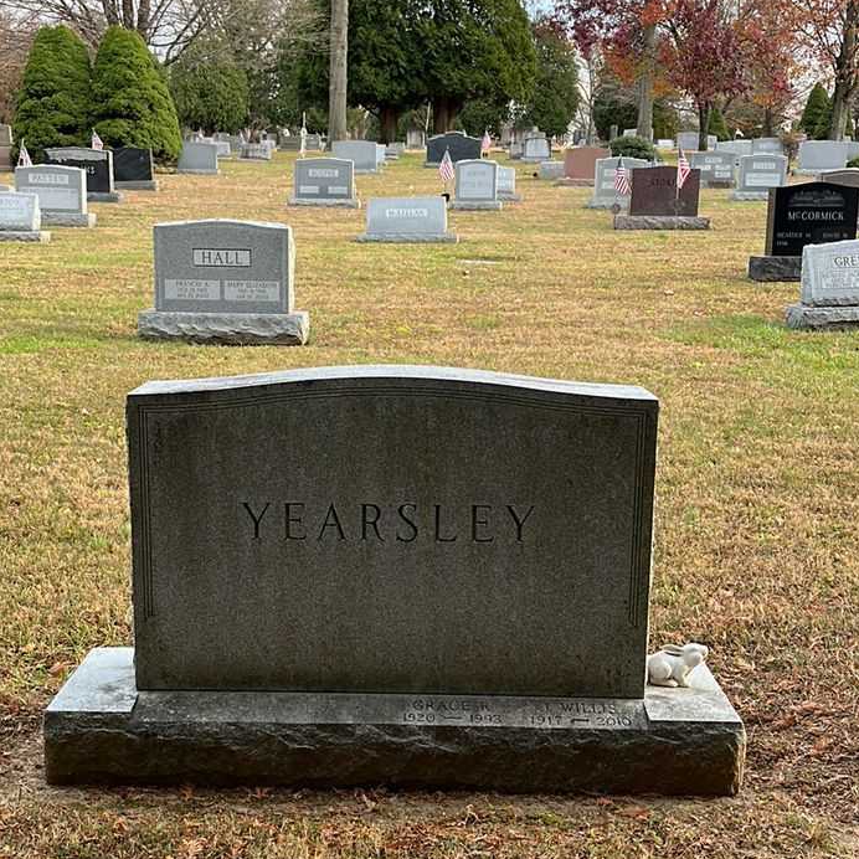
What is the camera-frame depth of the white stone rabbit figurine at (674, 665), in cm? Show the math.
Opposite edges: (646, 661), (705, 661)
Real span parallel to the image plane ≈ 17.1 cm
Apparent span = 705 - 646 = 59 px
Focal length ≈ 1280 px
Distance = focal length × real span / apparent span = 1280 × 17.1 / 59 = 371.0 cm
